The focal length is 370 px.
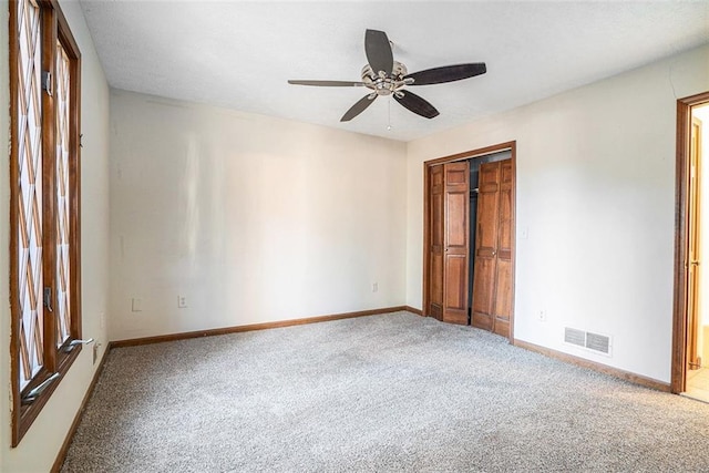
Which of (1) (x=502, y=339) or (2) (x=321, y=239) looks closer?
(1) (x=502, y=339)

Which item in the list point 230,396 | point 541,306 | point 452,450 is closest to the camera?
point 452,450

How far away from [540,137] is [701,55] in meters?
1.20

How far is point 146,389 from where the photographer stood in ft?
8.40

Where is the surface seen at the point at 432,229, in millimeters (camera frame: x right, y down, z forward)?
(1034, -88, 4895)

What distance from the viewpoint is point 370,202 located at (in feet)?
16.2

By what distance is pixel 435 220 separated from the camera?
4.86 metres

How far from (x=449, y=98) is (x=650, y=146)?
1626mm

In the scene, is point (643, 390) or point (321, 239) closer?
point (643, 390)

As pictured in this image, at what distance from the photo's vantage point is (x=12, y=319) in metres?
1.17

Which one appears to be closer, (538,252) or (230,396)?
(230,396)

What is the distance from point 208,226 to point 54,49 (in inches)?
89.3

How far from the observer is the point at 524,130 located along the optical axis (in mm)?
3650

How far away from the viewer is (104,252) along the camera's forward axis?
311 centimetres

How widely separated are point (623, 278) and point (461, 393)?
1591 mm

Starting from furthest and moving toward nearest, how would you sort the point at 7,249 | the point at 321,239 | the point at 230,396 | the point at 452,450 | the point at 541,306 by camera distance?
the point at 321,239 → the point at 541,306 → the point at 230,396 → the point at 452,450 → the point at 7,249

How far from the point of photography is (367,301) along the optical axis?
4934mm

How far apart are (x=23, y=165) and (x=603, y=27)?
3.08m

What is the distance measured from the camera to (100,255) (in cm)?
288

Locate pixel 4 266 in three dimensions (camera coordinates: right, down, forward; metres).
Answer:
(-1.07, 0.09, 1.13)

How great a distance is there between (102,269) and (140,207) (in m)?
0.77

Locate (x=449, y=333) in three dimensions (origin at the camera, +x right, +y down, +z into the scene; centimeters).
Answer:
(105, 108, 408)

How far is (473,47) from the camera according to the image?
2.52 m
